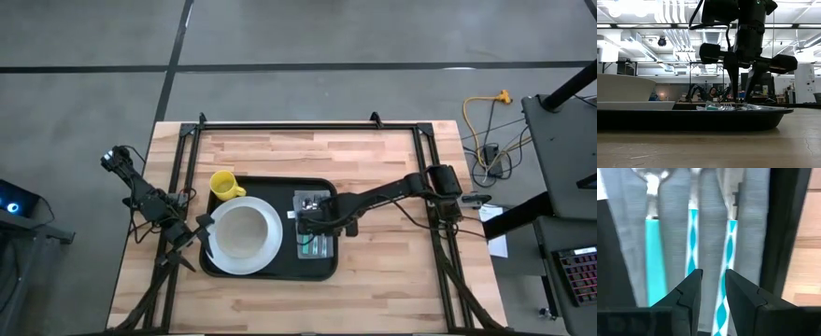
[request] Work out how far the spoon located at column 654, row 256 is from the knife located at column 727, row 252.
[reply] Measured in 3D, the distance from the spoon located at column 654, row 256 to the knife located at column 727, row 252 is 6.3 centimeters.
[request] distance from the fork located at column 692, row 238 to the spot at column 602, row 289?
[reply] The vector from the fork located at column 692, row 238 to the spot at column 602, row 289 has a length of 12.6 centimeters.
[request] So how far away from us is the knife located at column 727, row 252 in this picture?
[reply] Measured from the camera, the knife located at column 727, row 252 is 13.0 centimeters away.
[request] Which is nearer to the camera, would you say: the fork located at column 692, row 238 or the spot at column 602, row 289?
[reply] Comparing the fork located at column 692, row 238 and the spot at column 602, row 289, the smaller distance from the camera belongs to the fork located at column 692, row 238.
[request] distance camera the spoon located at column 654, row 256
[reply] Looking through the camera, the spoon located at column 654, row 256 is about 13.3 centimeters away.
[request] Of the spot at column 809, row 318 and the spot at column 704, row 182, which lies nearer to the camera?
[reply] From the camera's viewpoint, the closer of the spot at column 809, row 318 and the spot at column 704, row 182 is the spot at column 809, row 318.
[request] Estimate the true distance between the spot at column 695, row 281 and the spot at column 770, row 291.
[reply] Taking depth into account, the spot at column 695, row 281 and the spot at column 770, row 291 are 7.1 centimeters apart.
